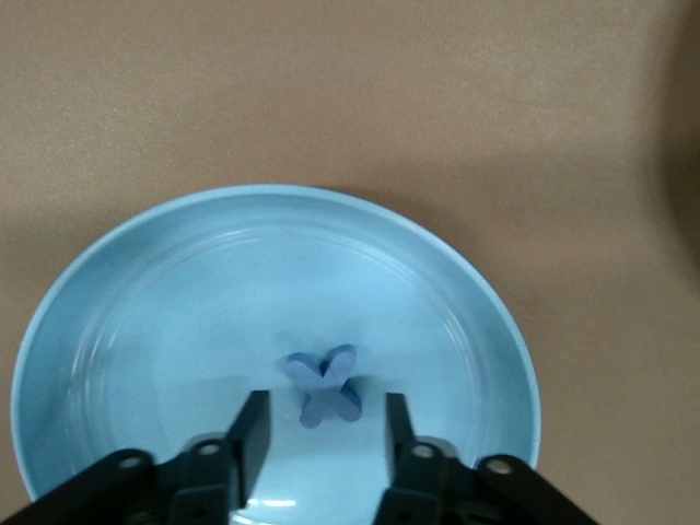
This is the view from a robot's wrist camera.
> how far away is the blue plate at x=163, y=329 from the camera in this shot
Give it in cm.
16.9
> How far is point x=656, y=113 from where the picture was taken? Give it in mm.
157
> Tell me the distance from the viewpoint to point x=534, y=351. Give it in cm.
17.8
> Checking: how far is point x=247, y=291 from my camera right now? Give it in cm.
16.6
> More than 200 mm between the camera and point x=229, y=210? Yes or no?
No.
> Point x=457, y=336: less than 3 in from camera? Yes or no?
No.
